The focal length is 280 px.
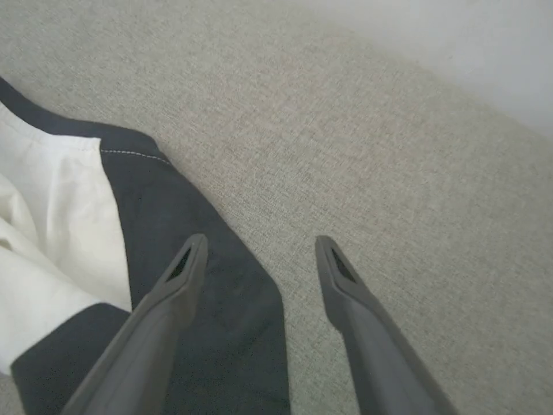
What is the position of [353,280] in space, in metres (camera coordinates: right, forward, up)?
(0.023, 0.087, -0.022)

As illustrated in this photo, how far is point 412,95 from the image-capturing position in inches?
8.56

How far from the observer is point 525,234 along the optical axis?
0.18m

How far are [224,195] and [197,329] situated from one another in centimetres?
7.6

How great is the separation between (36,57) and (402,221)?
0.28 meters

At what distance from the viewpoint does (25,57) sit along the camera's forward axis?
195 mm

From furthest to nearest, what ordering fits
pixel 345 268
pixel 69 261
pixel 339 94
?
pixel 339 94, pixel 69 261, pixel 345 268

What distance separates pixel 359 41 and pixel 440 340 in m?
0.22

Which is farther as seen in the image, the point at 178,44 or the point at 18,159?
the point at 178,44

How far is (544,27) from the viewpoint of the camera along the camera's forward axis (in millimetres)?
242

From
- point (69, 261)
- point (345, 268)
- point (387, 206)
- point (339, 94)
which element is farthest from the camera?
point (339, 94)

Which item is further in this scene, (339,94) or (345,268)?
(339,94)

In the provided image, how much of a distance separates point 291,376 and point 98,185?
0.490 feet

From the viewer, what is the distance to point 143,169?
0.16 metres

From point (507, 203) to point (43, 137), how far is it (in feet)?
0.99

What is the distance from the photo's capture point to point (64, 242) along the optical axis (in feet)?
0.49

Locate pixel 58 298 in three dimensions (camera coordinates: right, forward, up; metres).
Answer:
(-0.092, 0.113, -0.039)

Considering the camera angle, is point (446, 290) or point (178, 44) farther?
point (178, 44)

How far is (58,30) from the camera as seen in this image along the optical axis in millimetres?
205

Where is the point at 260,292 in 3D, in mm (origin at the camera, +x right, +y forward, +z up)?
(-10, 156, -47)

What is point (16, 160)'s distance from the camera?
0.530 ft

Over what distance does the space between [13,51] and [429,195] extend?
1.038ft

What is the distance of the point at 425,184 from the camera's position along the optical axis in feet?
0.62
